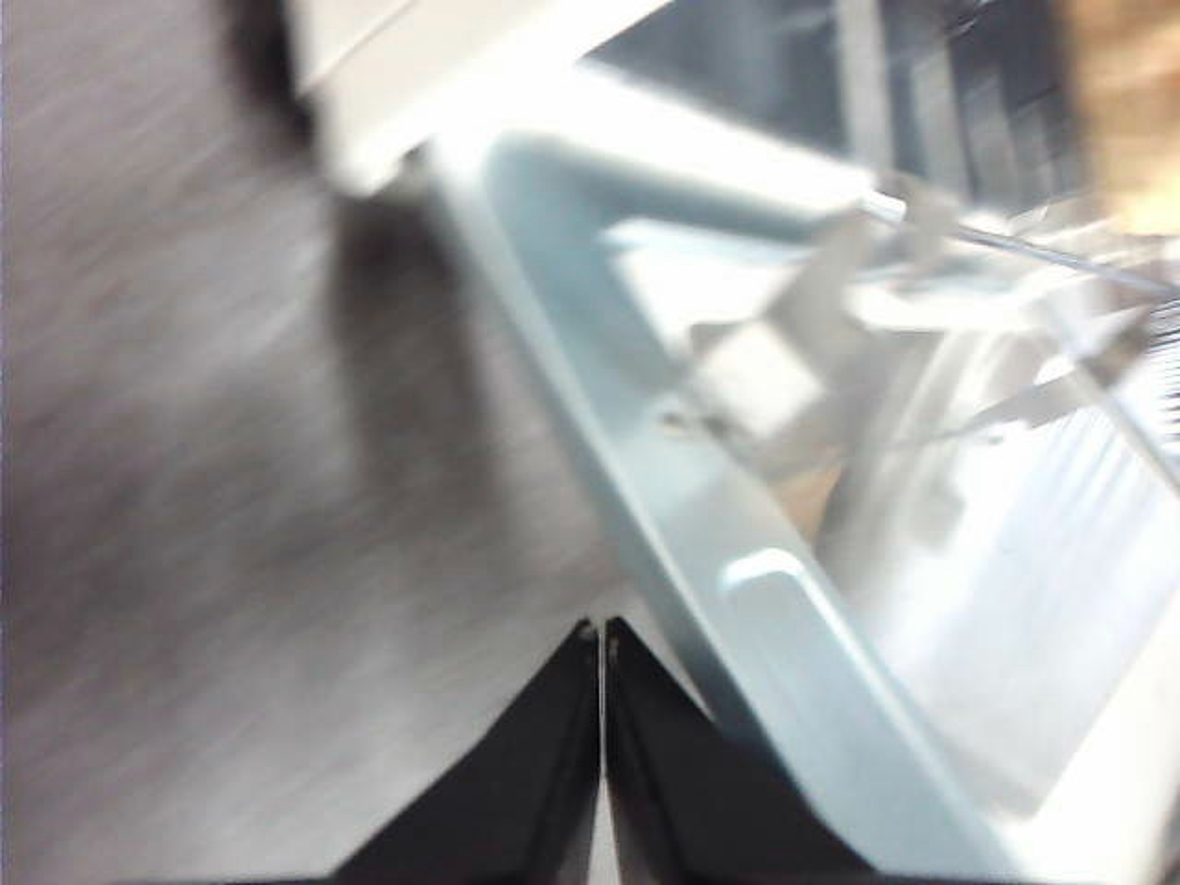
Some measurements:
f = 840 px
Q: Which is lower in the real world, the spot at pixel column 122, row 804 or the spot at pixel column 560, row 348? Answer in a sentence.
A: The spot at pixel column 122, row 804 is lower.
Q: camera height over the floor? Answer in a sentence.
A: It's 0.136 metres up.
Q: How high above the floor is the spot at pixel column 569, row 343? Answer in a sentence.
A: It's 0.024 metres up.
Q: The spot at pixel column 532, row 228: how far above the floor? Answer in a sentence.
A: Its height is 0.021 metres.
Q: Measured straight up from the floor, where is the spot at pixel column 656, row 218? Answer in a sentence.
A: It's 0.017 metres up.
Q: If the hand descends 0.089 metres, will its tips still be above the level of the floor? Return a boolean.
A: False.
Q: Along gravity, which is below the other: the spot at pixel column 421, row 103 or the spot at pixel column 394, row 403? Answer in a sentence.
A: It's the spot at pixel column 394, row 403.
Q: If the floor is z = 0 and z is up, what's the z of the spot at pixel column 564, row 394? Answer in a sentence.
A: Its height is 0.027 metres.
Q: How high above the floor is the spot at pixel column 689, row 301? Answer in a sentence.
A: Its height is 0.015 metres.
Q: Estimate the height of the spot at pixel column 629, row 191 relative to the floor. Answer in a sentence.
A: It's 0.018 metres up.
